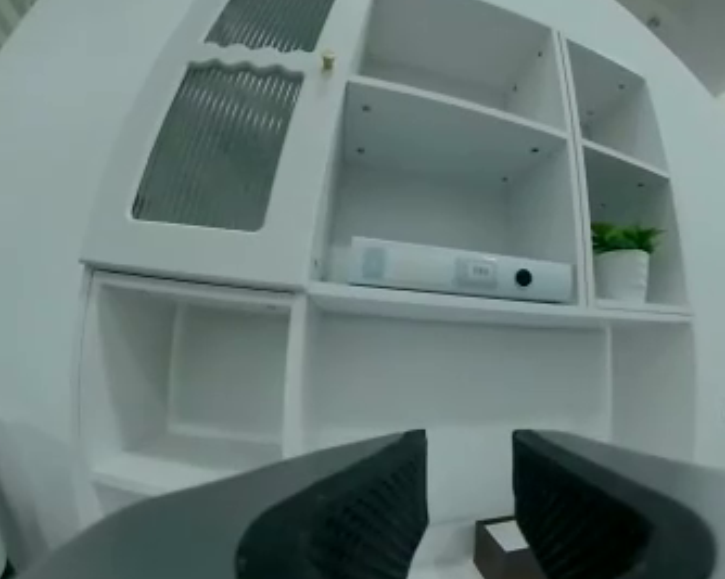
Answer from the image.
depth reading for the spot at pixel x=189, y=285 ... 40.4 cm
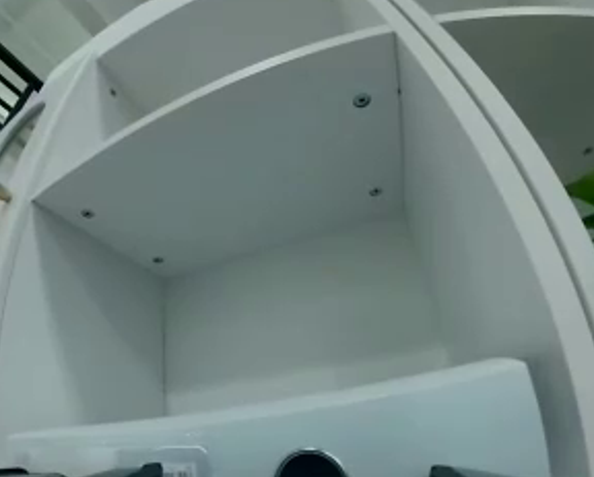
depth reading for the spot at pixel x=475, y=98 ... 17.3 cm
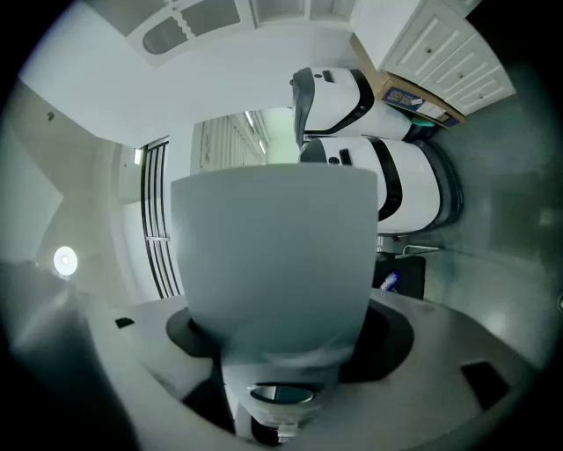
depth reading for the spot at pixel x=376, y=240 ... 4.8 cm
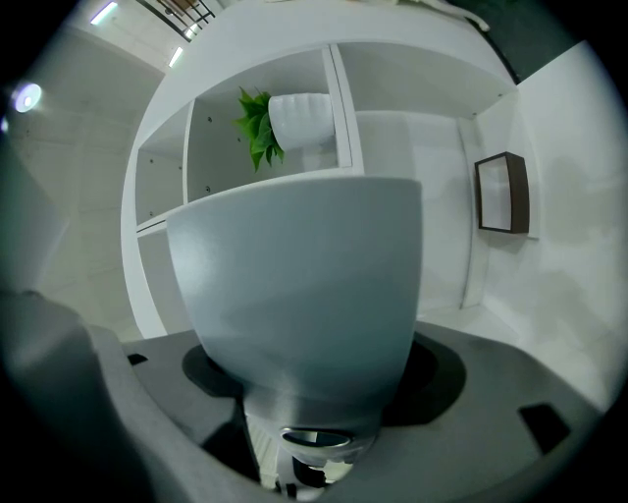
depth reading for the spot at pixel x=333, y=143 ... 40.1 cm
